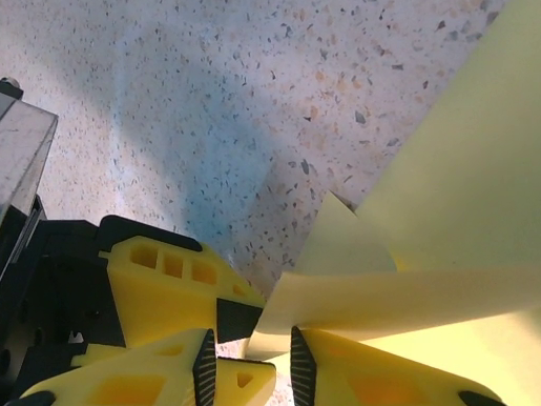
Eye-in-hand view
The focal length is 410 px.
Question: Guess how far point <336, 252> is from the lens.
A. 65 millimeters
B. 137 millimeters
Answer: B

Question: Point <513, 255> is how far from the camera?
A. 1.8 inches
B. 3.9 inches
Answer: B

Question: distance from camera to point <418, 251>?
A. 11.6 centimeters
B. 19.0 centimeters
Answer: A

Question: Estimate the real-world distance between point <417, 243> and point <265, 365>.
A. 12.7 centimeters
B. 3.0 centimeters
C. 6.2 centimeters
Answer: C

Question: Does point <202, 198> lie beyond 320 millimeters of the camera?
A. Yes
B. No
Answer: B

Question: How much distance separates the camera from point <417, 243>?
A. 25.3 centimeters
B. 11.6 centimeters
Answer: B

